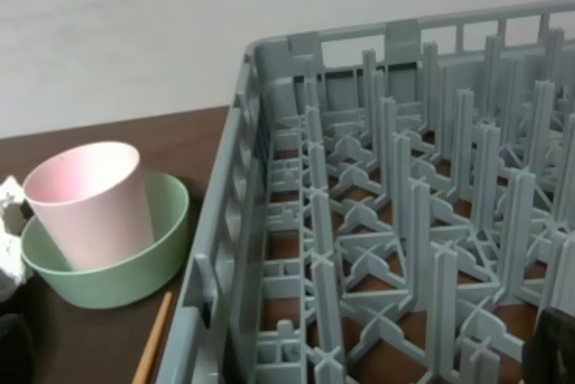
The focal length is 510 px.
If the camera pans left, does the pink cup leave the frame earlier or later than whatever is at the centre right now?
later

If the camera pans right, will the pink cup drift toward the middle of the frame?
no

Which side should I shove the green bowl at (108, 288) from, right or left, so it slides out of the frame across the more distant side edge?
left

